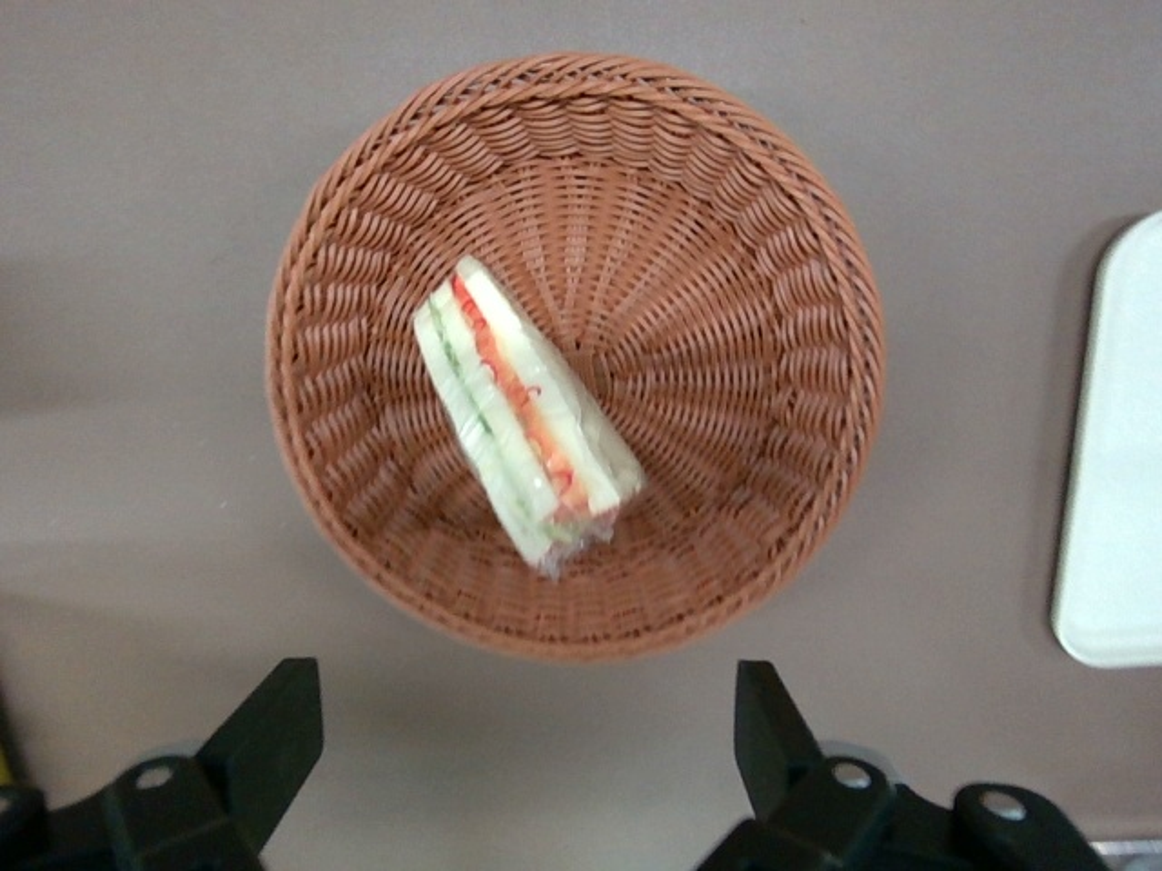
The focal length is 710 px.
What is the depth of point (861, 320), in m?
0.320
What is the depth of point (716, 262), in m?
0.355
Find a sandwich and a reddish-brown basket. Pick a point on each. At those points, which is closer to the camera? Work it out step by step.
Sandwich: pixel (523, 416), depth ≈ 29.4 cm
Reddish-brown basket: pixel (763, 236), depth ≈ 34.1 cm
Compare the depths: 29.4 < 34.1
Answer: sandwich
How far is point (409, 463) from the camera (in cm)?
39.0
